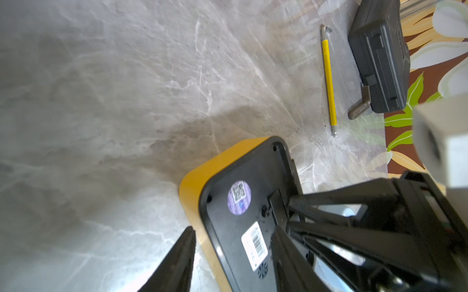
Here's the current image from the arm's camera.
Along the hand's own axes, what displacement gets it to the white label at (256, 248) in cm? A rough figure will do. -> Travel 2 cm right, 4 cm down and 2 cm forward.
